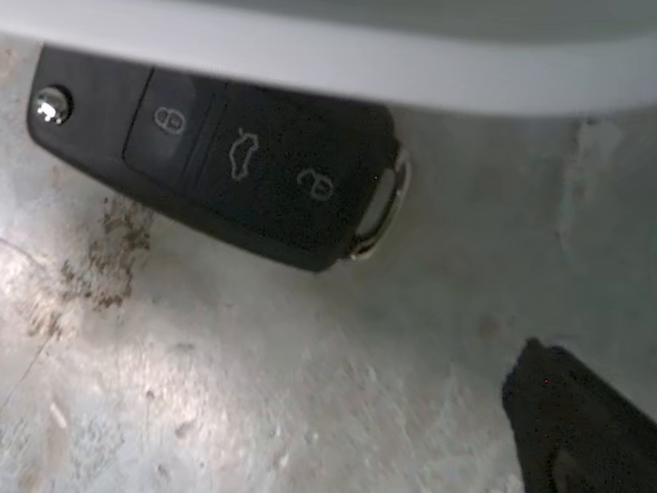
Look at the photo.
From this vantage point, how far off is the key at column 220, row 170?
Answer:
Close to 108 millimeters.
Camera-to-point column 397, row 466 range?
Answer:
143 millimeters from the camera.
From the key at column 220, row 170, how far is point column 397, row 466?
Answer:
Roughly 71 millimeters.
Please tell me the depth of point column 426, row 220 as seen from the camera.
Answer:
Somewhere near 132 millimeters.
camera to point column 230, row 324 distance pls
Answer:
Around 132 millimeters.
